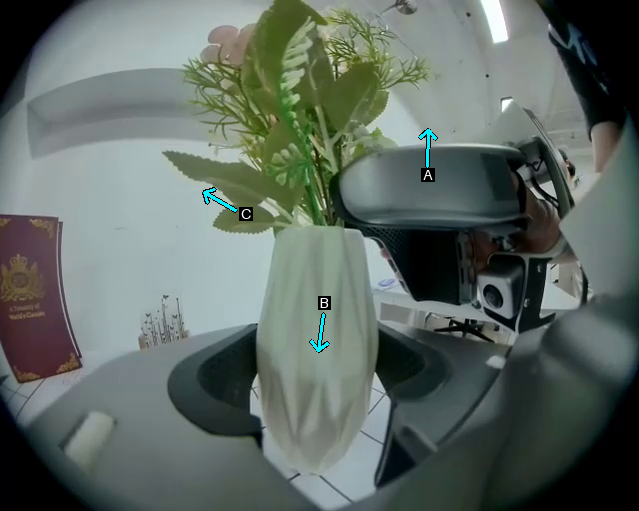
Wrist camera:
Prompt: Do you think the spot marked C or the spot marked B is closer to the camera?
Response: spot marked B

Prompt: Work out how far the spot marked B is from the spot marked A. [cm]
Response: 333.2

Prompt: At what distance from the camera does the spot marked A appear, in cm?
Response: 177.7

